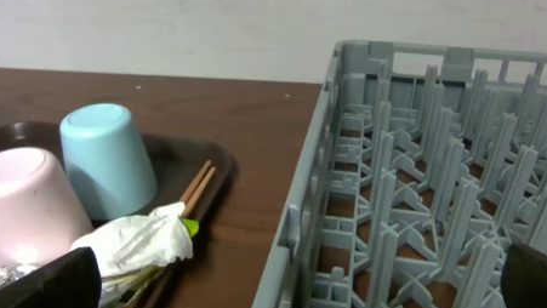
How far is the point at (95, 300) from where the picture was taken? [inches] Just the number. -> 3.8
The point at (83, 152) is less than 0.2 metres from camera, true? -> Nope
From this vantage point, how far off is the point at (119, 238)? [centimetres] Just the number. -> 28.9
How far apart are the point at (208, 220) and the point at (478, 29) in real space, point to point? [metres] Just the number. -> 0.445
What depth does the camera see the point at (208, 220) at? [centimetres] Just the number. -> 35.7
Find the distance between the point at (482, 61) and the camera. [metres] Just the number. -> 0.464
